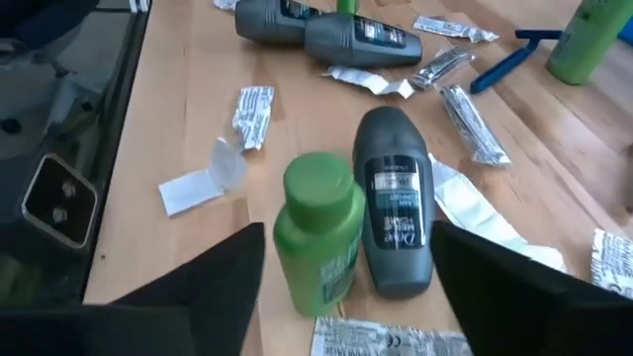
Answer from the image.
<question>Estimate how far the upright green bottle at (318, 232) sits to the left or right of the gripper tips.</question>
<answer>1.2 centimeters to the left</answer>
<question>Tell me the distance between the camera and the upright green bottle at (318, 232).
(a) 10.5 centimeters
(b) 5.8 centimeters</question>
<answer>(a)</answer>
